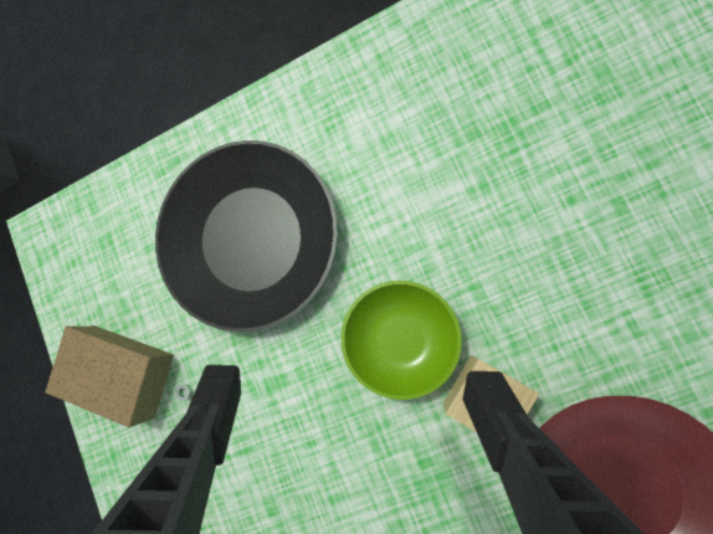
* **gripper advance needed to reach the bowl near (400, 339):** 214 mm.
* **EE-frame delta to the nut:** Left by 136 mm, down by 180 mm, forward by 226 mm.
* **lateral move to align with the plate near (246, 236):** Left by 76 mm.
